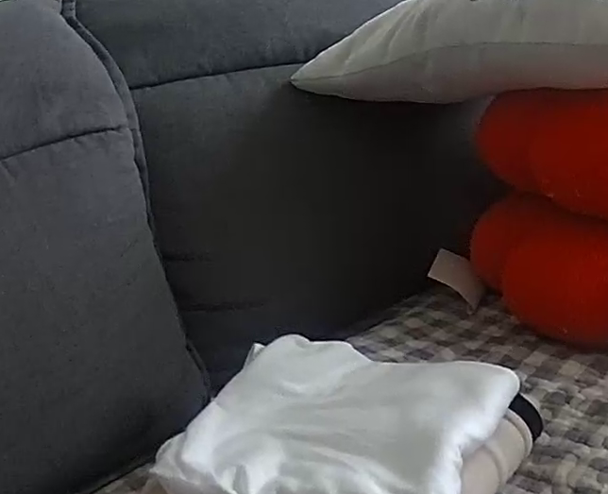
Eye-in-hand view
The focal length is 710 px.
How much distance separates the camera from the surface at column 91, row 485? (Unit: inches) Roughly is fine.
About 20 in.
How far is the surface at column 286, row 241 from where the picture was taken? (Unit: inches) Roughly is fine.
About 26 in.
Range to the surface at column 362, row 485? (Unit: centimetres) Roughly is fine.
About 33 cm.
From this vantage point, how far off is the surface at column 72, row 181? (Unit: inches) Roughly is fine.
About 22 in.
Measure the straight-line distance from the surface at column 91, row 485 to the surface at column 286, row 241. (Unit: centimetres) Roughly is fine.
About 29 cm.
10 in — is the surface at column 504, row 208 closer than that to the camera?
No.
